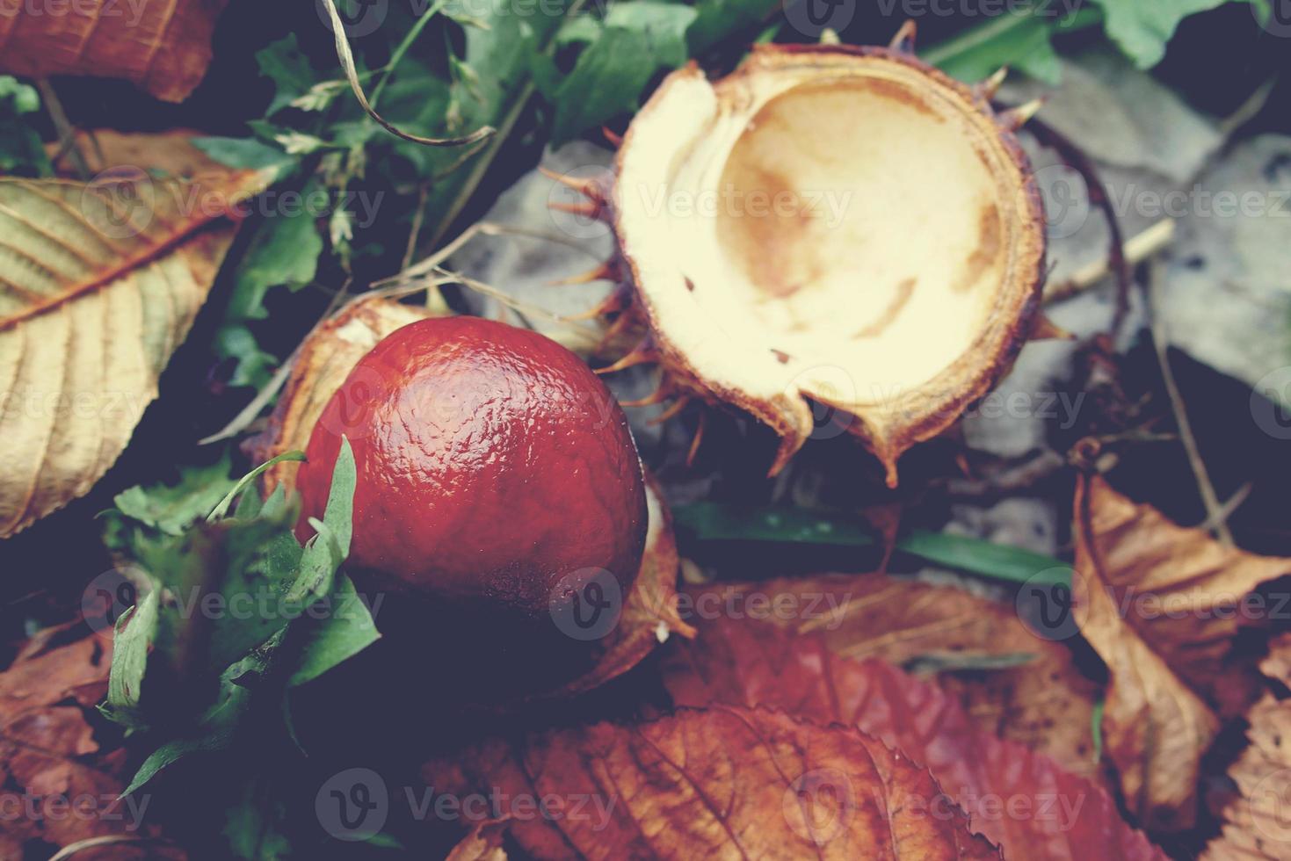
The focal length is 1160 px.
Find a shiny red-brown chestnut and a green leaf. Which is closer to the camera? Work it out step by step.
Shiny red-brown chestnut: at (486, 495), depth ≈ 9.8 cm
Green leaf: at (863, 537), depth ≈ 13.1 cm
Depths: 9.8 < 13.1
Closer: shiny red-brown chestnut
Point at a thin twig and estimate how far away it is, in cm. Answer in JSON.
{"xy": [1181, 413], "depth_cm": 13.6}
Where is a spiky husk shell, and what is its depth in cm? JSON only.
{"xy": [785, 371], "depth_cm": 11.5}
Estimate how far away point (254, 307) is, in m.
0.121
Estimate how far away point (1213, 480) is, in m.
0.137
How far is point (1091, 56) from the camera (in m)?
0.140
